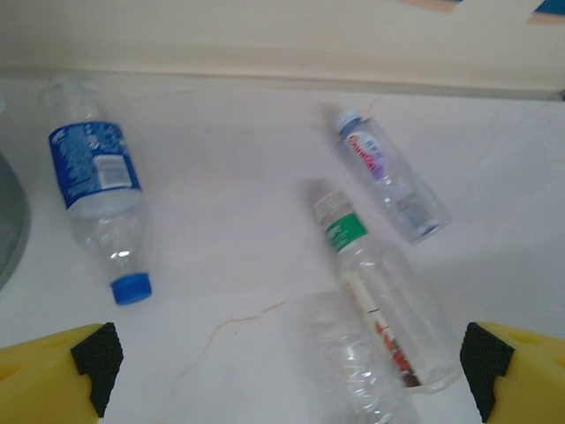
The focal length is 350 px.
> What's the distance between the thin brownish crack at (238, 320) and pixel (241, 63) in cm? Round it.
~33 centimetres
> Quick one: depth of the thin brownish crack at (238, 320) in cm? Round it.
~33 centimetres
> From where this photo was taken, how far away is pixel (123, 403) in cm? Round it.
~28 centimetres
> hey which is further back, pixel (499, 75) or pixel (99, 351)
pixel (499, 75)
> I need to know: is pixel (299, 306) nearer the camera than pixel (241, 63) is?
yep
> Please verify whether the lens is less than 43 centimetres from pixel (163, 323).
yep
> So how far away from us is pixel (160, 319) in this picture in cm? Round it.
~31 centimetres
